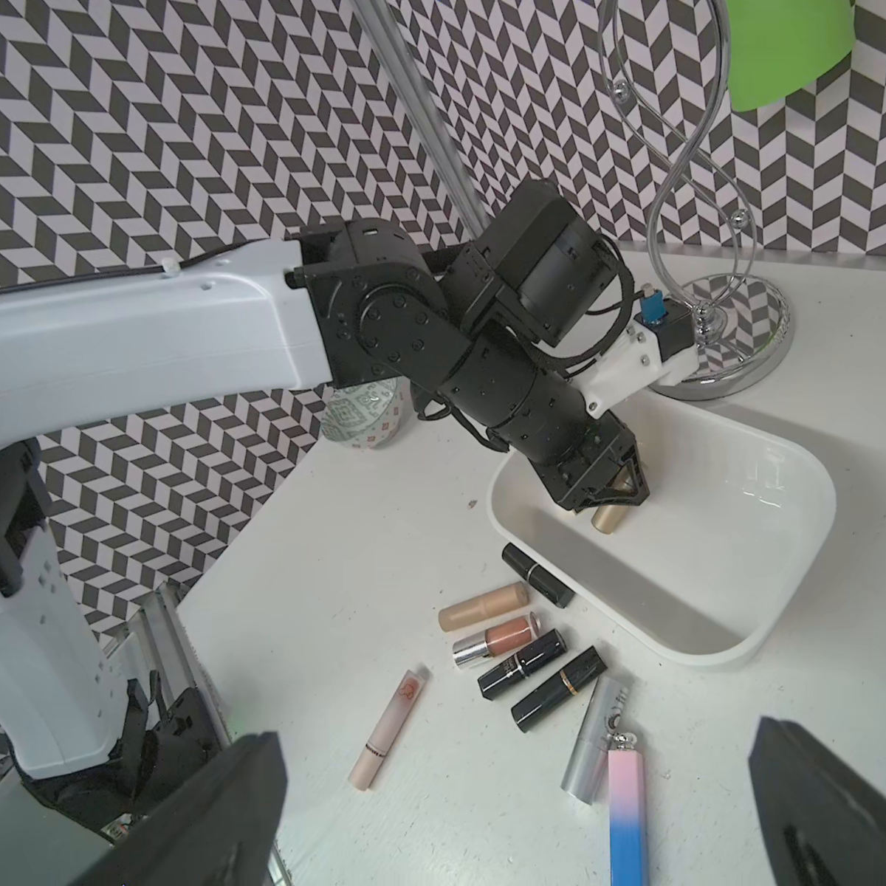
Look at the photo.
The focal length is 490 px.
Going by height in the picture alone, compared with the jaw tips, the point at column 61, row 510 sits higher.
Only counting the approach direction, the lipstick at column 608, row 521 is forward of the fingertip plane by 29.6 centimeters.
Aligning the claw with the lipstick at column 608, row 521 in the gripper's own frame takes 10.3 centimeters to the right and 14.3 centimeters down.
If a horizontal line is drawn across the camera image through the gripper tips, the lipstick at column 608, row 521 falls above it.
